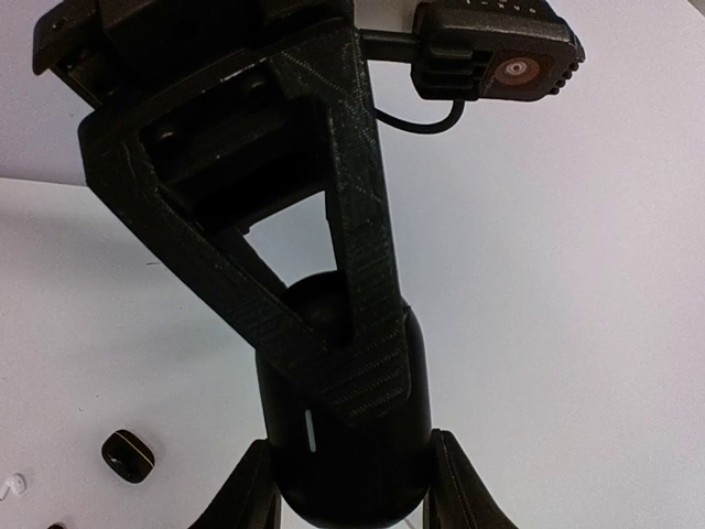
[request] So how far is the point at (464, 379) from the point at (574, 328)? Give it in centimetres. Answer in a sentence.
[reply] From the point at (464, 379) to the point at (574, 328) it is 17.6 cm.
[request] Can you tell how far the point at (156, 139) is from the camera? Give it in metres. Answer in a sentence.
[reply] Seen from the camera, the point at (156, 139) lies at a depth of 0.064 m.
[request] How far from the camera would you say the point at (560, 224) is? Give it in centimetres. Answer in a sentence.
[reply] In camera coordinates, the point at (560, 224) has a depth of 45.3 cm.
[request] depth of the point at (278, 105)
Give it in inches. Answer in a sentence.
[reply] Relative to the camera, the point at (278, 105) sits at a depth of 2.7 in.
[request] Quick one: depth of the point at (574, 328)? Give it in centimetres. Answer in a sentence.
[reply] The point at (574, 328) appears at a camera distance of 44.8 cm.
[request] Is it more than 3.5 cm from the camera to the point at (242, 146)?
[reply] yes
